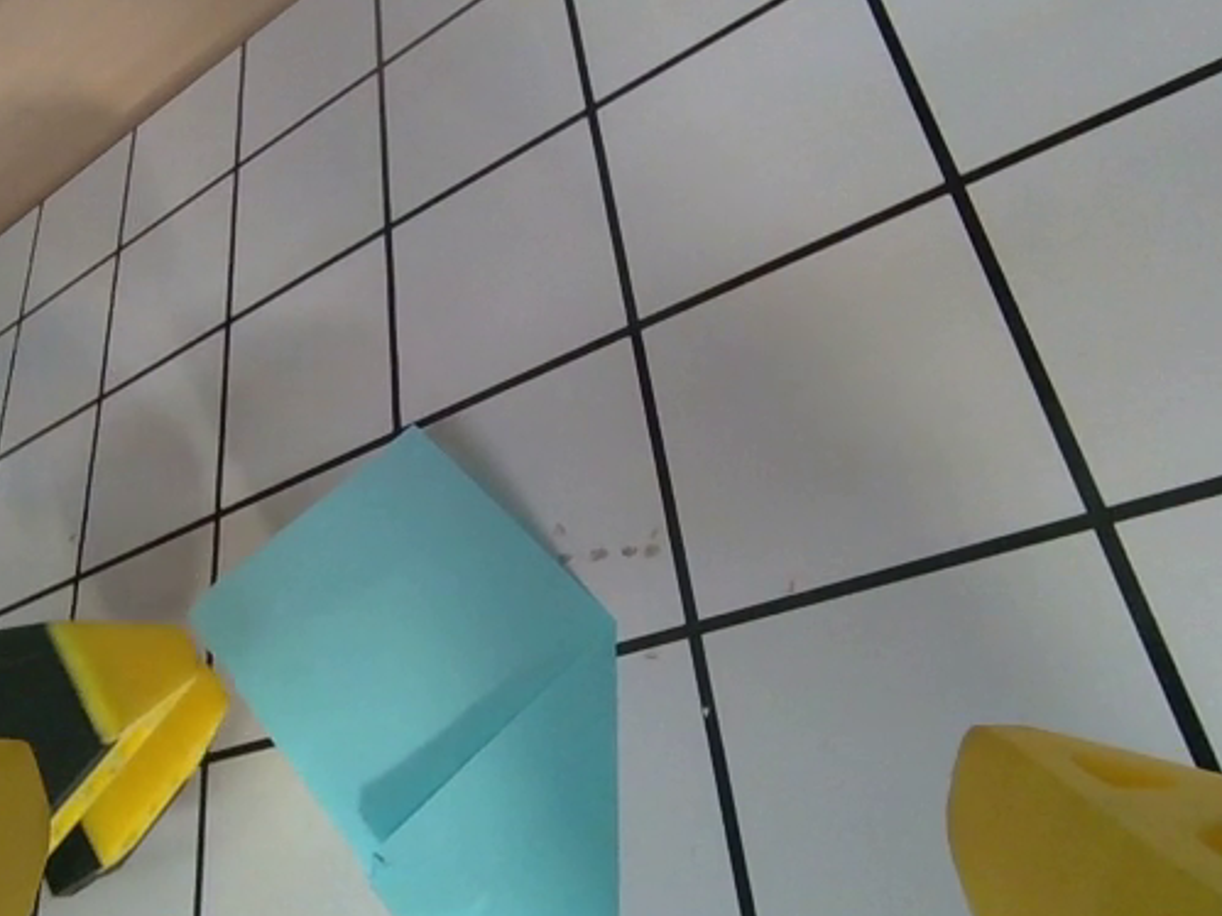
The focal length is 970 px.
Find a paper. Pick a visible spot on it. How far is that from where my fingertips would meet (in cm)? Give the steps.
Where the fingertips would meet: at (490, 786), depth ≈ 9.3 cm
Paper: at (412, 650), depth ≈ 29.0 cm
Ahead = object depth - fingertip depth = 29.0 - 9.3 = 19.7 cm
Right of the fingertips ≈ -1.9 cm
Down from the fingertips ≈ 3.2 cm
Straight-line distance = √(ahead² + right² + down²) = √(19.7² + (-1.9)² + 3.2²) = 20.0 cm
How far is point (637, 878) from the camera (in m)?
0.247
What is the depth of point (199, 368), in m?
0.458
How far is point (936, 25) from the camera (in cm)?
28.4
